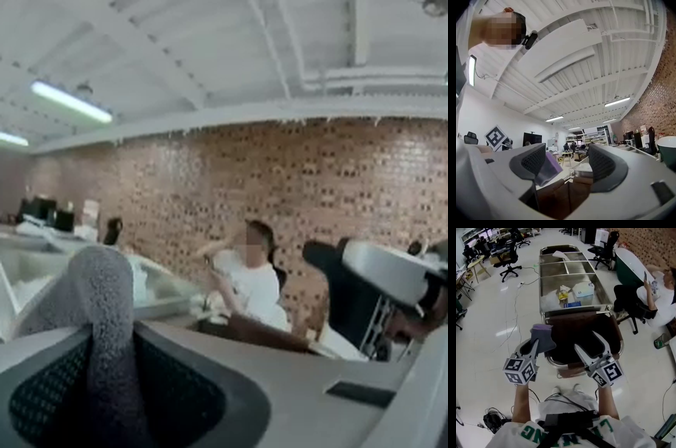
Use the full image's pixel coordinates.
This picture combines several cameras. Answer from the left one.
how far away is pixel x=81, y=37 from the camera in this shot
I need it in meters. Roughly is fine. Roughly 1.61 m.
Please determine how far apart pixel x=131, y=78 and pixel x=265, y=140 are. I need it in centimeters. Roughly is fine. Best guess: 181 cm.
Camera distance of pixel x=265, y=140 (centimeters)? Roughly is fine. That's 268 cm.
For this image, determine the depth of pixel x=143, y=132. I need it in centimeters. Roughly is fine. About 324 cm from the camera.
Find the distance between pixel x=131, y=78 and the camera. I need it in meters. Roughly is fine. I'd estimate 2.47 m.
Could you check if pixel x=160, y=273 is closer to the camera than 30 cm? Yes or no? no
